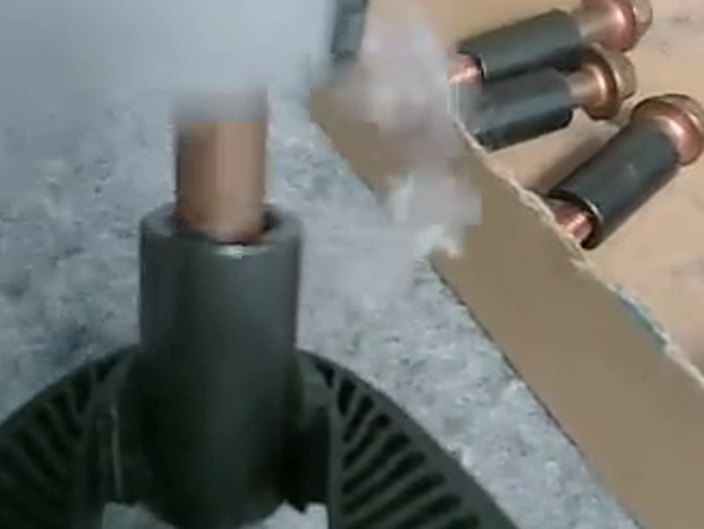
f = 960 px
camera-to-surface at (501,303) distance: 223 millimetres
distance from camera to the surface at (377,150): 246 millimetres
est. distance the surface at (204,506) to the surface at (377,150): 145 millimetres
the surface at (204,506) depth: 116 millimetres
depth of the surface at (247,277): 108 millimetres
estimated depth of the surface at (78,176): 246 millimetres
